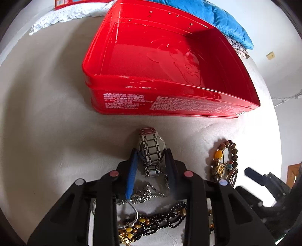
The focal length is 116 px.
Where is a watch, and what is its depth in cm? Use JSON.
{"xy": [152, 151], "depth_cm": 11.4}
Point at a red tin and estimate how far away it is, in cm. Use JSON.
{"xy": [170, 105], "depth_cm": 11.5}
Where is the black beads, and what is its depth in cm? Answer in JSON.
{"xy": [166, 217], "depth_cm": 10.8}
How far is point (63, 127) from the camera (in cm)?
10.5
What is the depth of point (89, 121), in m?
0.116
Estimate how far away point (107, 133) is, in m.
0.119
